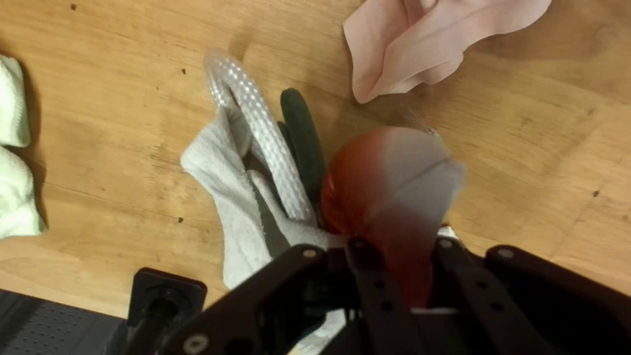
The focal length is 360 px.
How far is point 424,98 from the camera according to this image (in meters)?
0.30

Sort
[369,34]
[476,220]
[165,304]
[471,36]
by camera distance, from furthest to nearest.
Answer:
[165,304]
[476,220]
[369,34]
[471,36]

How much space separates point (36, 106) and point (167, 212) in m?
0.14

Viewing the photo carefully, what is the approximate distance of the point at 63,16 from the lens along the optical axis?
0.939 feet

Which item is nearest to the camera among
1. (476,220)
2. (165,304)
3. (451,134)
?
(451,134)

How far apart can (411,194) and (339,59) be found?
7.48 inches

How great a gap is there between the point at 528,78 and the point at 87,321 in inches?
46.34

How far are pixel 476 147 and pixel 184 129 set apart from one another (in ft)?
0.84

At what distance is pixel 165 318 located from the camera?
1.211 feet

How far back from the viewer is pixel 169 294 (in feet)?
1.24

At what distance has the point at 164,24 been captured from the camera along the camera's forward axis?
0.29 meters

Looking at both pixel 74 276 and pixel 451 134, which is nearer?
pixel 451 134

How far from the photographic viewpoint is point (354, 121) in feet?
1.02

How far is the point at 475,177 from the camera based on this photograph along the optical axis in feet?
1.07

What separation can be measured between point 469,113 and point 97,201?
0.35 metres

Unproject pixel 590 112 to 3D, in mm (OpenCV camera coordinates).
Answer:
(228, -56, 302)

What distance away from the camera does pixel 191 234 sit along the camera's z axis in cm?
36.3

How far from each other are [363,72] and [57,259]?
0.36 metres

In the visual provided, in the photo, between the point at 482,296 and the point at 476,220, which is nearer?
the point at 482,296

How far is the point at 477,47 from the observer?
284 mm

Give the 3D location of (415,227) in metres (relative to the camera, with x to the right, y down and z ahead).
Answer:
(0.035, 0.017, 0.128)

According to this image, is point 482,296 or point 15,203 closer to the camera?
point 482,296

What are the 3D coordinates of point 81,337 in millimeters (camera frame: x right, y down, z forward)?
(-625, 419, 959)
